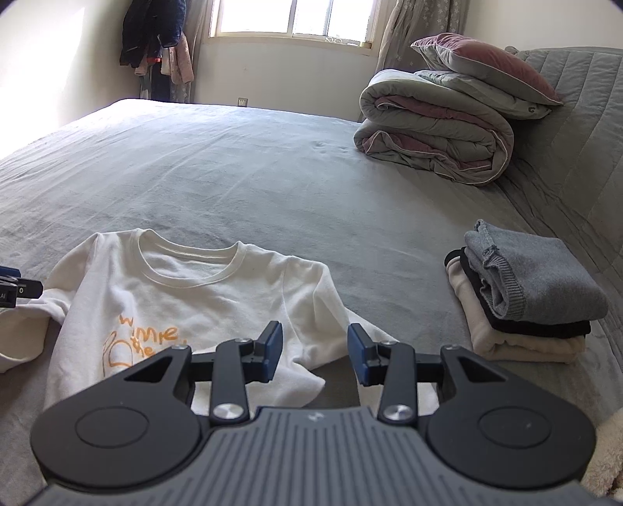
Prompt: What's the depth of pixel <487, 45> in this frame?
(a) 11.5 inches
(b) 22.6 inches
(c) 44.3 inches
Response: b

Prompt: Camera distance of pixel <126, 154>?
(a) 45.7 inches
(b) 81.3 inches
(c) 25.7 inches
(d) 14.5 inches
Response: c

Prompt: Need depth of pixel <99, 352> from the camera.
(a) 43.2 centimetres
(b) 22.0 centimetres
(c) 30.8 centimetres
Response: b

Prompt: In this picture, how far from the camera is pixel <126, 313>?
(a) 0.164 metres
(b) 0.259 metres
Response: b

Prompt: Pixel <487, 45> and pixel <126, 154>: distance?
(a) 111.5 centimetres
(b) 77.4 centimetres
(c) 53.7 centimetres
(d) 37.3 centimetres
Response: a

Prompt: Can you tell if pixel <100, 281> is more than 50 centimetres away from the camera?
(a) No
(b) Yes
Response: a

